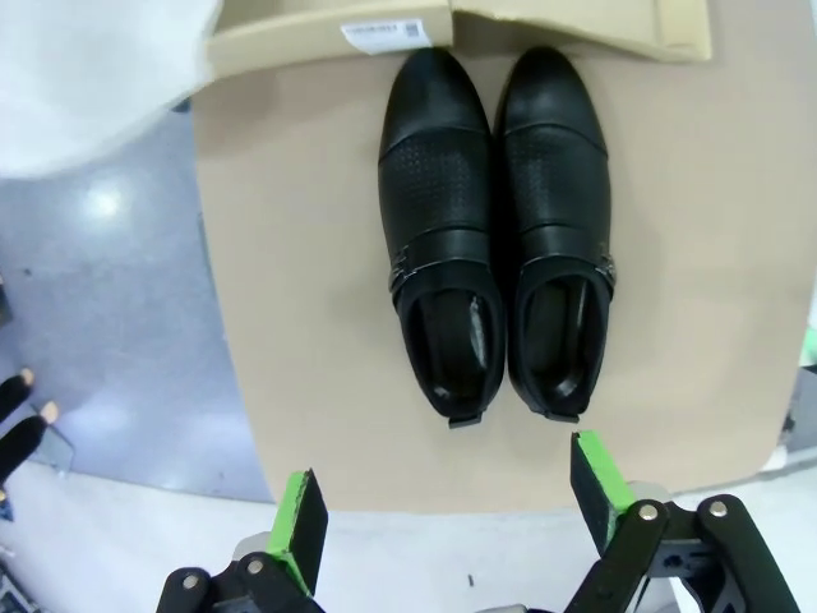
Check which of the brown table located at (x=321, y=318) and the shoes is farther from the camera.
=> the brown table
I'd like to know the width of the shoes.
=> 0.084 m
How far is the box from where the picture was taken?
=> 0.265 m
